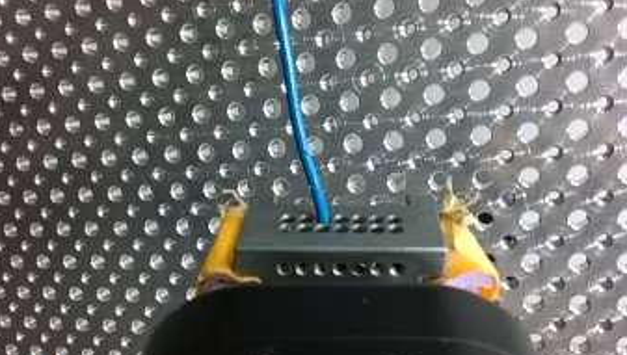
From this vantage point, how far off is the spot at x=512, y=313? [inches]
Its depth is about 10.3 inches.
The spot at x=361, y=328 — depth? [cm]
The depth is 7.9 centimetres.
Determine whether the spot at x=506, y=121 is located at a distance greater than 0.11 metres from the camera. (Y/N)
Y
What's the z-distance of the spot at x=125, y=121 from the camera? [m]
About 0.314 metres from the camera.
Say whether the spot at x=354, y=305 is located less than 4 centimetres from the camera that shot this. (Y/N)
N
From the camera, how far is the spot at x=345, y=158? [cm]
The depth is 27.5 centimetres.
